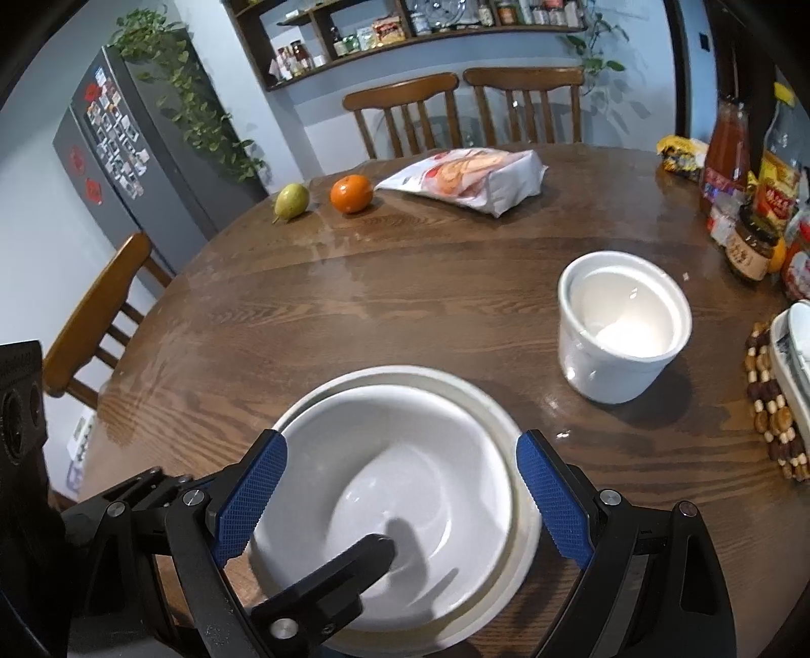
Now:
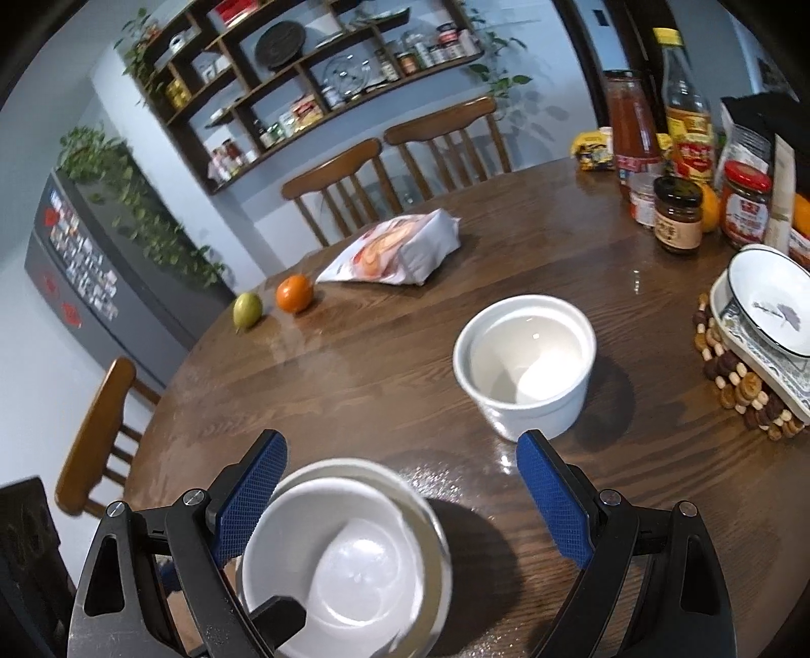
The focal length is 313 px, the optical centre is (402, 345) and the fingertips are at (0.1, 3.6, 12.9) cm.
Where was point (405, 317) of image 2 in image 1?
[476, 242]
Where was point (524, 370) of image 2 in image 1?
[601, 328]
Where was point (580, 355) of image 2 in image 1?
[669, 330]
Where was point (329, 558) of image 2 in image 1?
[359, 485]
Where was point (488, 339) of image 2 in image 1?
[584, 283]
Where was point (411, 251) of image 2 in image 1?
[498, 180]
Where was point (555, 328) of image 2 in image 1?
[648, 297]
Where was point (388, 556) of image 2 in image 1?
[430, 493]
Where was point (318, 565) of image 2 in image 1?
[343, 491]
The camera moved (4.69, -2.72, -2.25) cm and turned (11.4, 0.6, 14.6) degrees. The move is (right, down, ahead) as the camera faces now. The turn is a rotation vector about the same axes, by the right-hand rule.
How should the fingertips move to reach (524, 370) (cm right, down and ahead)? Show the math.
In image 1: (601, 328)
Lens distortion: too large to triangulate
Depth by eye ≈ 21.7 cm
Right of the camera ≈ 9.0 cm
Down from the camera ≈ 1.8 cm
From the fingertips = (right, down, depth) - fingertips = (9.0, 1.8, 21.7) - (0.1, 3.6, 12.9) = (8.9, -1.8, 8.8) cm
Between the fingers? no
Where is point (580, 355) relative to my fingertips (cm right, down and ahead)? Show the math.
In image 1: (669, 330)
Lens distortion: too large to triangulate
Depth by eye ≈ 15.9 cm
Right of the camera ≈ 10.2 cm
Down from the camera ≈ 0.6 cm
From the fingertips = (right, down, depth) - fingertips = (10.2, 0.6, 15.9) - (0.1, 3.6, 12.9) = (10.1, -3.0, 3.0) cm
Between the fingers? no
